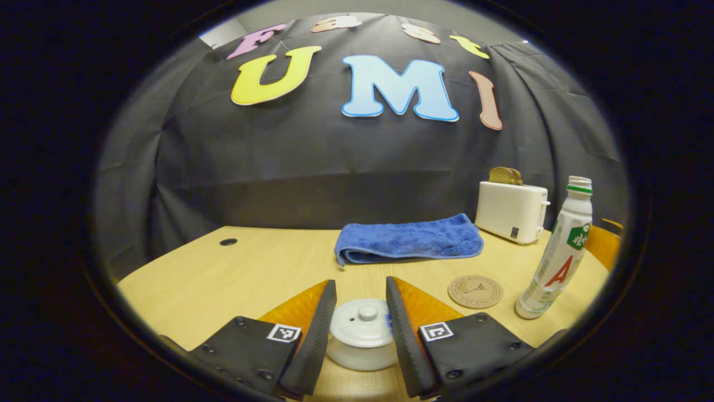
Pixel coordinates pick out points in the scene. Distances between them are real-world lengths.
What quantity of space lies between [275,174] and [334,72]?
1.517ft

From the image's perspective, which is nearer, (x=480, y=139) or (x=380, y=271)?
(x=380, y=271)

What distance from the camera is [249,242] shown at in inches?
18.03

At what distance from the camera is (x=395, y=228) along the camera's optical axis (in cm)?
51.4

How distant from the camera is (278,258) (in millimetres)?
376

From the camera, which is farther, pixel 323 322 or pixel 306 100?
pixel 306 100

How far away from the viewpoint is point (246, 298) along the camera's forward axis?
0.683 feet

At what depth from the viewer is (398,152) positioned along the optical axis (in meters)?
0.533

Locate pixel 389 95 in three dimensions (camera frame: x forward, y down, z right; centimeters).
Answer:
(48.4, -40.9, 9.1)

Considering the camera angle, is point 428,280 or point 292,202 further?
point 292,202

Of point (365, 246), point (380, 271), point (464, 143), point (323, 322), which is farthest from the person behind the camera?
point (464, 143)

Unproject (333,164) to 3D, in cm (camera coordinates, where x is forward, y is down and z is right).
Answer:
(53.9, -14.3, -8.8)

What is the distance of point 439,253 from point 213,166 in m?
0.800

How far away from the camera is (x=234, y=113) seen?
45.5cm

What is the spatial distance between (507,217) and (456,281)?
1.003ft

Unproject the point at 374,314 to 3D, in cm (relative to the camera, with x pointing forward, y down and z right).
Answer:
(9.5, 7.9, 0.8)

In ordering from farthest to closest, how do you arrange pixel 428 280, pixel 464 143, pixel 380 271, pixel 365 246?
pixel 464 143 > pixel 365 246 > pixel 380 271 > pixel 428 280

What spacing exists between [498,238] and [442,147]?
37.6cm

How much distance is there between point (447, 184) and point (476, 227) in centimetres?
20.7

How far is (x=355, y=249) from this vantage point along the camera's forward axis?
14.47 inches

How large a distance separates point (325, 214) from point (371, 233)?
0.191 meters

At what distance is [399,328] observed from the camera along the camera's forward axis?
0.241 feet

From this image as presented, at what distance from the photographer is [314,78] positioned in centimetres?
46.5
